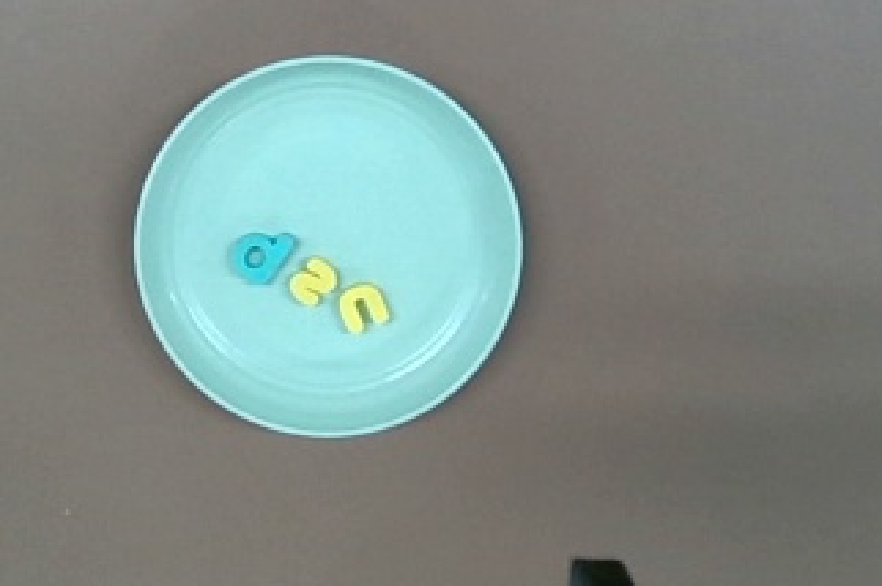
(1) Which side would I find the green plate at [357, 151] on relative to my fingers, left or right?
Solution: right
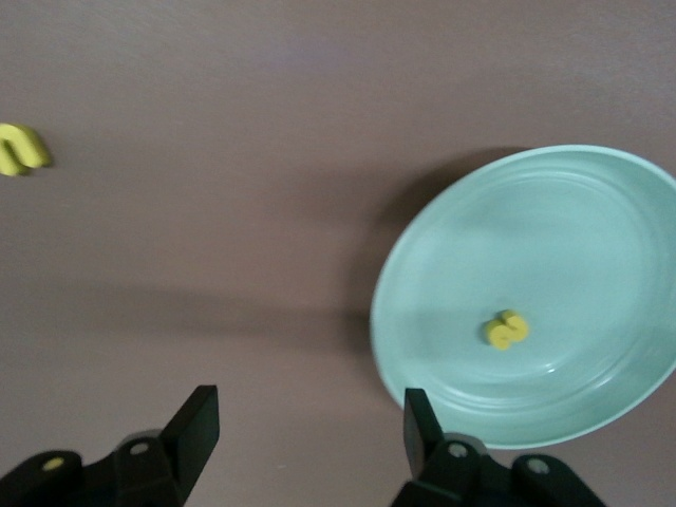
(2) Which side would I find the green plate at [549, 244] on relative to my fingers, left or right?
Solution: right
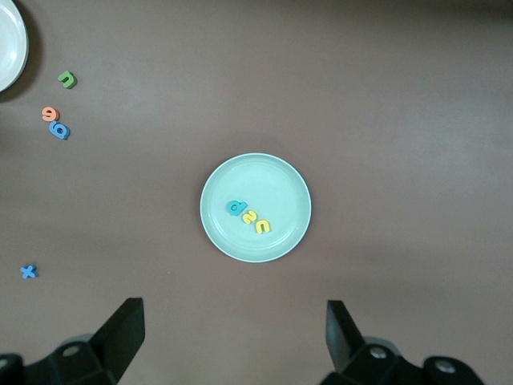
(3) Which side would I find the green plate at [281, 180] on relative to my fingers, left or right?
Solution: right
